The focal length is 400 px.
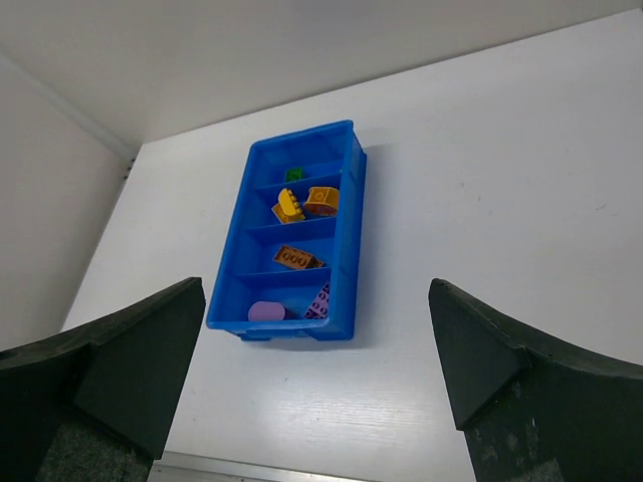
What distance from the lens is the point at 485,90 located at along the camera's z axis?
66.8 cm

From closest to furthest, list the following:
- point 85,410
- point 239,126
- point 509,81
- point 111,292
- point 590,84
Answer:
point 85,410
point 590,84
point 509,81
point 111,292
point 239,126

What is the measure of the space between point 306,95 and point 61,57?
52.1 cm

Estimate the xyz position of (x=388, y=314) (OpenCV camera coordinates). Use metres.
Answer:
(0.080, 0.106, 0.544)

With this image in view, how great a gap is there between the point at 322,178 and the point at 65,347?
0.573m

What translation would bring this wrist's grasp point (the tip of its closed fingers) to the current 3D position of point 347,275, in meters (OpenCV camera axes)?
(0.029, 0.033, 0.395)

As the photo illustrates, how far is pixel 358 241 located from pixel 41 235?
2.366ft

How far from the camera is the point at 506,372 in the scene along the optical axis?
3.36 inches

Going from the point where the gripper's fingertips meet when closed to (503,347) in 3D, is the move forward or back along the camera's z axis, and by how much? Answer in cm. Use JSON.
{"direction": "back", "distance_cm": 6.2}

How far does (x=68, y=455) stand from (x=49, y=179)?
1.017m

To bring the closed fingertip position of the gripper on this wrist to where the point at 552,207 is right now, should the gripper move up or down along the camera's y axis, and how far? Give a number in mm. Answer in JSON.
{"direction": "up", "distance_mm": 60}

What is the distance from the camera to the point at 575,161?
1.783 ft

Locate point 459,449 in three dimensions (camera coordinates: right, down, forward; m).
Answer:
(0.144, 0.235, 0.435)

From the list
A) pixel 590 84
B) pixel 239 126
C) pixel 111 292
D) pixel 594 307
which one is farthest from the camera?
pixel 239 126

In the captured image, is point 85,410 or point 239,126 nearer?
point 85,410

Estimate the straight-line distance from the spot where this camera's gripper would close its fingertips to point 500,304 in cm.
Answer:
41.1

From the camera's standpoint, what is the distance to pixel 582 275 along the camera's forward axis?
470 millimetres

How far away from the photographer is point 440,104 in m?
0.694

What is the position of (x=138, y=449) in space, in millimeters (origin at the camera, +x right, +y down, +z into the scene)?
(-50, 55, 102)

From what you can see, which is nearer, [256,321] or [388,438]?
[388,438]

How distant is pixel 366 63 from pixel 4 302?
860mm

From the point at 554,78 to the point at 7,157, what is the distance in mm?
1056

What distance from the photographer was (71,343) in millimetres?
85

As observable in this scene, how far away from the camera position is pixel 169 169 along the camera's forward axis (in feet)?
3.079

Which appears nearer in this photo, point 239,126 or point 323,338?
point 323,338

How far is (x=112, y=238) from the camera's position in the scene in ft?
2.934

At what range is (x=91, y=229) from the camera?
3.153 feet
